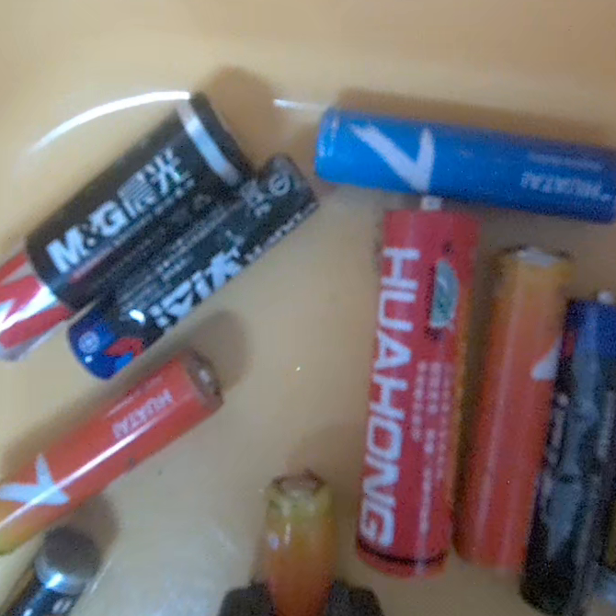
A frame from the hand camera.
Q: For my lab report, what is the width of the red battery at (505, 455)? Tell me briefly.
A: Looks like 1.0 cm.
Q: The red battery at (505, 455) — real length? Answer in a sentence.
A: That's around 4.4 cm.
